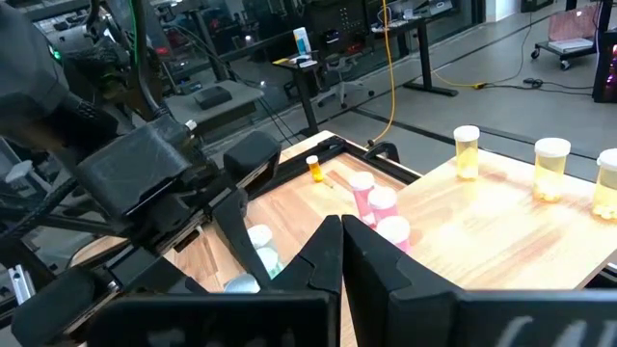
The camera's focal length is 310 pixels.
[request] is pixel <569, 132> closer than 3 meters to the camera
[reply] yes
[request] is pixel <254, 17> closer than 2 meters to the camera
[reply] no
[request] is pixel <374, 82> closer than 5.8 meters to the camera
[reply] yes
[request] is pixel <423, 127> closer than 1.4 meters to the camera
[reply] no
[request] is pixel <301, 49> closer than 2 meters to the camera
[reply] no
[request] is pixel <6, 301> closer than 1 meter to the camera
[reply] yes
